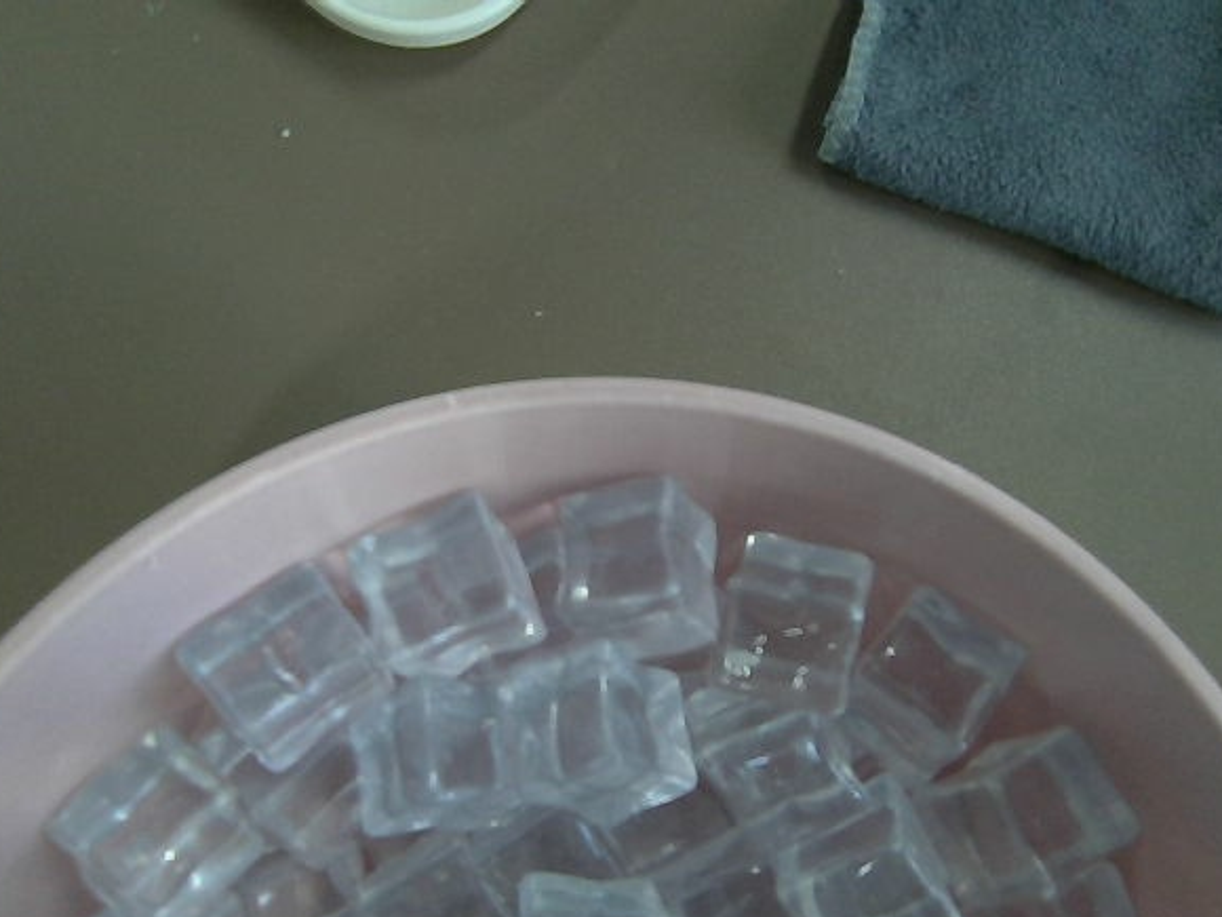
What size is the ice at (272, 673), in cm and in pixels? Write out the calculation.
Actual span ≈ 2.5 cm
Opposite edges: (220, 713), (351, 613)
Span in the image = √((351 − 220)² + (713 − 613)²) = 165 px
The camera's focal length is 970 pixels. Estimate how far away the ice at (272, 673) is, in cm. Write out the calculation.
Depth = focal length × actual span ÷ span in the image = 970 × 2.5 ÷ 165 = 14.7 cm
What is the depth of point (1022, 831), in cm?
15.6
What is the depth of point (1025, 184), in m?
0.237
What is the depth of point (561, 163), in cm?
24.1
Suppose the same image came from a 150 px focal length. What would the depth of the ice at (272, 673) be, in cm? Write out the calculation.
Depth = focal length × actual span ÷ span in the image = 150 × 2.5 ÷ 165 = 2.3 cm
